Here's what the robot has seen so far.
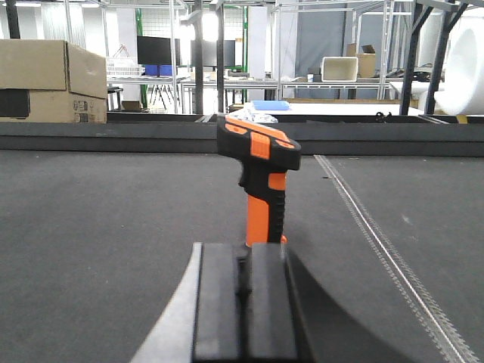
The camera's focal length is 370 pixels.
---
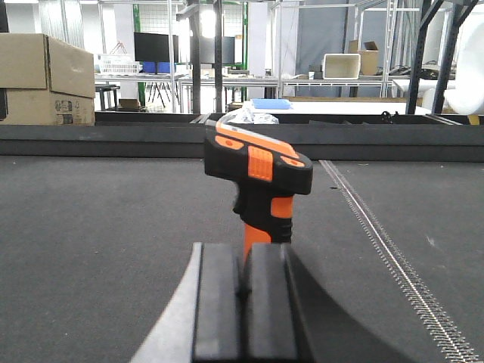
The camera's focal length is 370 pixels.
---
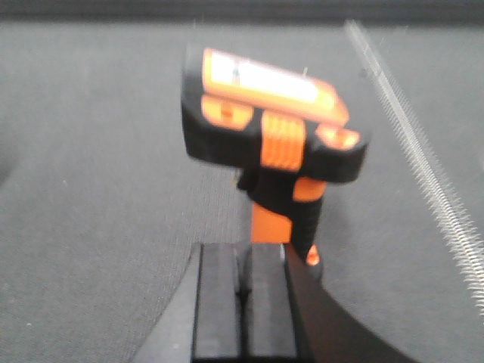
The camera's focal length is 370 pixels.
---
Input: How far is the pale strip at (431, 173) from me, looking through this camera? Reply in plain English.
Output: The camera is 399 mm from the pale strip at (431, 173).
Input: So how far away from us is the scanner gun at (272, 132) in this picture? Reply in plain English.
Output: Maybe 174 mm.
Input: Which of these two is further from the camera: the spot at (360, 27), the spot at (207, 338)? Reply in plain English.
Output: That's the spot at (360, 27).
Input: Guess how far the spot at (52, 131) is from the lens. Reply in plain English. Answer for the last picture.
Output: The spot at (52, 131) sits about 460 mm away.
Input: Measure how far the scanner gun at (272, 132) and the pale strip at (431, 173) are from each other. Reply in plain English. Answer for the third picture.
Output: It comes to 293 mm.
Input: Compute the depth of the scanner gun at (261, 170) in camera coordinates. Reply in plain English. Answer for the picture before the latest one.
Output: 302 mm from the camera.
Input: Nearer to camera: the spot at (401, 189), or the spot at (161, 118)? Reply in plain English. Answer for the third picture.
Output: Closer: the spot at (401, 189)
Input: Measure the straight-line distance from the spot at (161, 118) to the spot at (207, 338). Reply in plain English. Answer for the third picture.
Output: That's roughly 425 mm.
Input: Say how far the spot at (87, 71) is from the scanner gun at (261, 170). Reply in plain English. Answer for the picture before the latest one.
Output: Best guess: 1017 mm.
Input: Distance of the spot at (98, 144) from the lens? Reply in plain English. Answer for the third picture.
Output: Looks like 438 mm.
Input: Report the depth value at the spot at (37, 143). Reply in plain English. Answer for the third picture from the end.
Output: I'd say 1025 mm.
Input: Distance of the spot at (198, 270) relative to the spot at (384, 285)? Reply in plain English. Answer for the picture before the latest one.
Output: Approximately 372 mm.
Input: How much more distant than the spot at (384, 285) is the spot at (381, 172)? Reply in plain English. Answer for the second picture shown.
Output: That's about 406 mm.
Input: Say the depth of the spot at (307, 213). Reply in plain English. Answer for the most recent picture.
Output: The camera is 234 mm from the spot at (307, 213).
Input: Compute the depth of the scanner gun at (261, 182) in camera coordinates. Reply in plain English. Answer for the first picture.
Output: 402 mm, roughly.
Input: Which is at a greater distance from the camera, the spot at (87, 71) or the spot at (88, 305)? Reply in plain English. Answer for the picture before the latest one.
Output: That would be the spot at (87, 71).
